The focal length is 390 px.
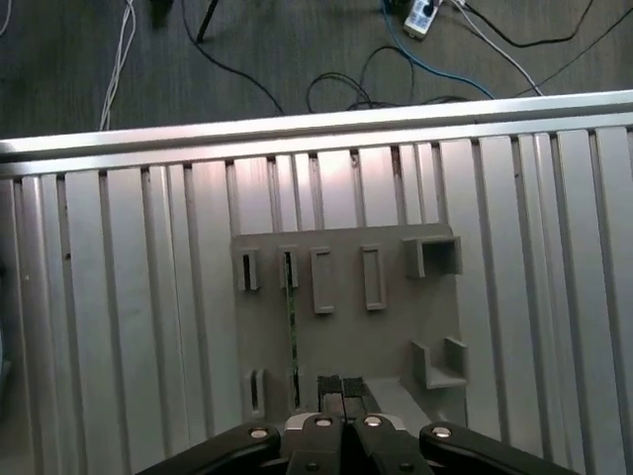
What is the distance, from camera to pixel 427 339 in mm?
364

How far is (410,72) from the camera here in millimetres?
1233

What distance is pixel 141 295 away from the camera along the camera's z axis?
1.195ft

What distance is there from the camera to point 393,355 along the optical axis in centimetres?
36.3

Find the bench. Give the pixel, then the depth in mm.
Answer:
[130,328], 363 mm

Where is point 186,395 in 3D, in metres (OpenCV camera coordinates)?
(-0.120, 0.141, 0.363)

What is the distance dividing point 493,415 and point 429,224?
0.631ft

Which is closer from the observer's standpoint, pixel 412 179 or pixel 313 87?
pixel 412 179

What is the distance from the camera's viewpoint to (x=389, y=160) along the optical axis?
1.237 ft

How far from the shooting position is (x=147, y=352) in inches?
14.26

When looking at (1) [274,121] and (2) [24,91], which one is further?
(2) [24,91]

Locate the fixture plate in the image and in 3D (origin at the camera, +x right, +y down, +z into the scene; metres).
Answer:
(396,328), at (0.075, 0.079, 0.364)

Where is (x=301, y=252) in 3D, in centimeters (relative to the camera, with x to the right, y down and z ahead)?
(-1.3, 0.9, 36.0)

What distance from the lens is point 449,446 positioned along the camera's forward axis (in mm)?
108

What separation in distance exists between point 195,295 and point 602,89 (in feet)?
4.91

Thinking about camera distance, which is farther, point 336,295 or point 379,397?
point 336,295

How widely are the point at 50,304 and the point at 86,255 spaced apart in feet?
0.18

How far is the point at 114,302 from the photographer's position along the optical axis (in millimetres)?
364

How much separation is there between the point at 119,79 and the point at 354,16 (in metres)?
0.76
